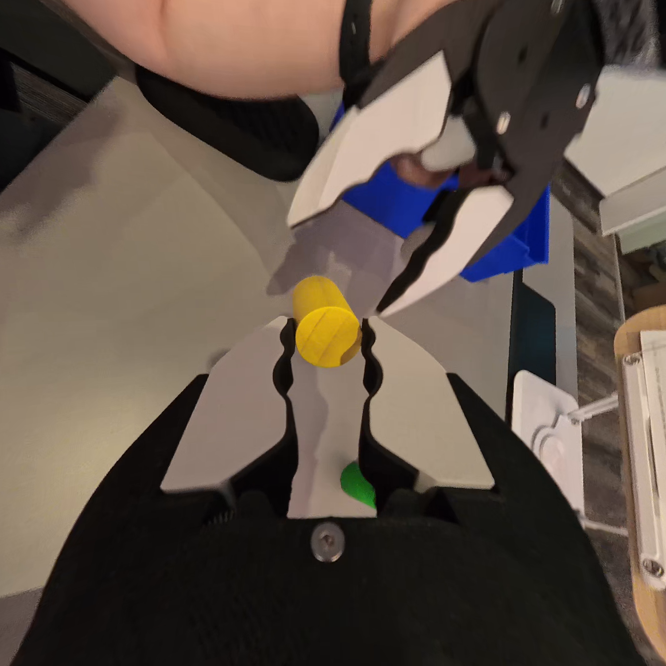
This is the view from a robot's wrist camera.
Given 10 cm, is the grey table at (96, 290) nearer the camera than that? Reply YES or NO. NO
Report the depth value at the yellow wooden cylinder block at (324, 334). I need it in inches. about 5.0 in
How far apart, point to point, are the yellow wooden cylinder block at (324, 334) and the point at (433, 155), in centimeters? about 12.7 cm
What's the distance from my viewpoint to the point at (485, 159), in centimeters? about 15.3 cm
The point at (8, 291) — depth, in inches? about 8.4 in
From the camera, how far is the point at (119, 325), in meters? about 0.238 m
